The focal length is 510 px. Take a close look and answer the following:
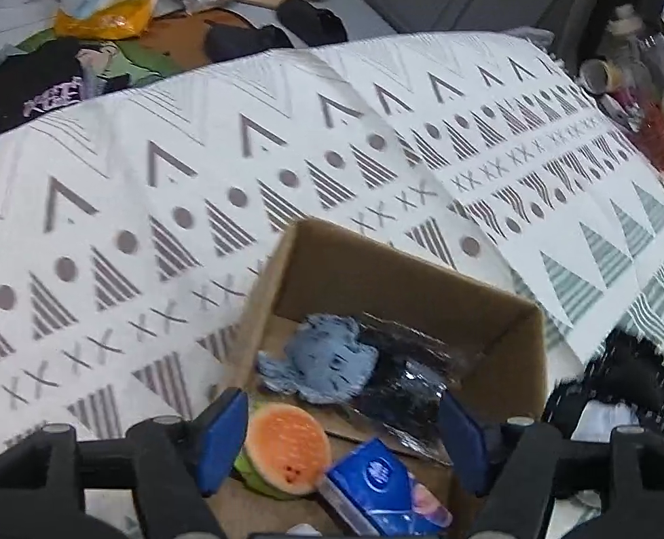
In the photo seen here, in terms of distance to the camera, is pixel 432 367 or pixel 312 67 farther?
pixel 312 67

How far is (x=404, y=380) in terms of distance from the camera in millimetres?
279

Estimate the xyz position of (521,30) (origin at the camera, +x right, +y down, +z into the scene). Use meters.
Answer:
(0.417, -0.534, 0.978)

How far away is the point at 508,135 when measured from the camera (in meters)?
0.509

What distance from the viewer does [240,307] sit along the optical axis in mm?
321

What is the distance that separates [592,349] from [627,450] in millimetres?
358

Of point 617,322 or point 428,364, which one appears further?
point 617,322

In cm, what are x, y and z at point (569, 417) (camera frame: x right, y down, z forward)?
(8.6, 5.3, 16.3)

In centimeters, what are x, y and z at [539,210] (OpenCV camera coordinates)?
(20.4, -5.9, 46.8)

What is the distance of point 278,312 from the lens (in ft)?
1.062

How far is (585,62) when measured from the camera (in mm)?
751

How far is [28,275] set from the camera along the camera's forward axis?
11.10 inches

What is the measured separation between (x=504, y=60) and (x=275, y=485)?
1.910 ft

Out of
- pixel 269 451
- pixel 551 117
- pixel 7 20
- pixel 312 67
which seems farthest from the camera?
pixel 7 20

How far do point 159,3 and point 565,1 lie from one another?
1.009 meters

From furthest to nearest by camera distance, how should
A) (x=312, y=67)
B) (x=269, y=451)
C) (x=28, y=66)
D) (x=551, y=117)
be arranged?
(x=28, y=66) > (x=551, y=117) > (x=312, y=67) > (x=269, y=451)

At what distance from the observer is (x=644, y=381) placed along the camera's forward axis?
0.493 feet

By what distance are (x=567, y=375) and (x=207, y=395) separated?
27.2cm

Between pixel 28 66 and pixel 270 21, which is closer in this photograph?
pixel 28 66

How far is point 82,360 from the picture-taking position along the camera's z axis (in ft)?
0.887

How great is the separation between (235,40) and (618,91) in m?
0.827

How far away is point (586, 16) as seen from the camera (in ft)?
2.248

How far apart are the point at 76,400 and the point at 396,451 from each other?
193 millimetres
